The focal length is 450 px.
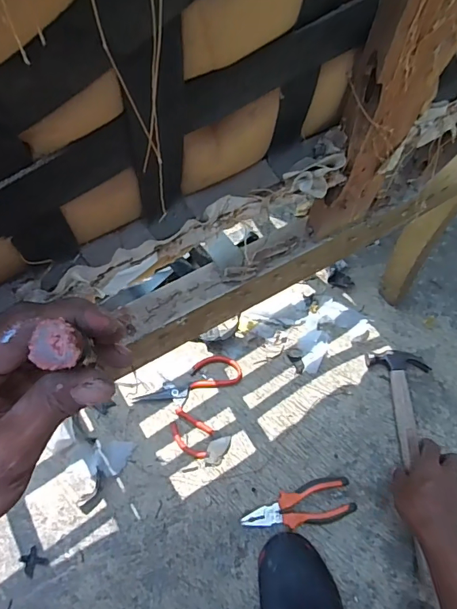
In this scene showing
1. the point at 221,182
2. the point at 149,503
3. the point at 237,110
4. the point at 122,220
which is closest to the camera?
the point at 237,110

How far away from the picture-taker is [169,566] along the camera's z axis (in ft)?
1.968

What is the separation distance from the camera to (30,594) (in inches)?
22.62

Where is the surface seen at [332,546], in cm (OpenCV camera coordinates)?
(14.3, 33.3, 61.7)

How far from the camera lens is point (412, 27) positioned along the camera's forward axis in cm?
23.4

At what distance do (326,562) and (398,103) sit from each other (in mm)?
572

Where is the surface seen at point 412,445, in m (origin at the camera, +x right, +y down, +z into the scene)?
(0.271, 0.207, 0.659)

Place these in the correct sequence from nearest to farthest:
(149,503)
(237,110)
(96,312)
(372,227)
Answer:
(96,312), (237,110), (372,227), (149,503)

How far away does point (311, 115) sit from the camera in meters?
0.293

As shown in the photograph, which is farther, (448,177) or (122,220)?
(448,177)

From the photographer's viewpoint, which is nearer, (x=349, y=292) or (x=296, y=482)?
(x=296, y=482)

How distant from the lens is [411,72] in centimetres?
26.5

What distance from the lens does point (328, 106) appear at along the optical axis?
29.1 cm

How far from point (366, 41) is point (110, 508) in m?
0.621

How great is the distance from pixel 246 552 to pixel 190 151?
0.557m

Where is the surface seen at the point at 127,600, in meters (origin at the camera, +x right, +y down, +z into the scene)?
(-0.131, 0.382, 0.580)

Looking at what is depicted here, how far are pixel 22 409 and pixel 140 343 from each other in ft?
0.536

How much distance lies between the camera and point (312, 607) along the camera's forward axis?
0.553 metres

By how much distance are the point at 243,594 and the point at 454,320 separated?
0.544 m

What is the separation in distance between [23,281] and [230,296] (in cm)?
18.3

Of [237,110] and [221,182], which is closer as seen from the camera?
[237,110]

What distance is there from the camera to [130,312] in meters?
0.379

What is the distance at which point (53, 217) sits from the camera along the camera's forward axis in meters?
0.234
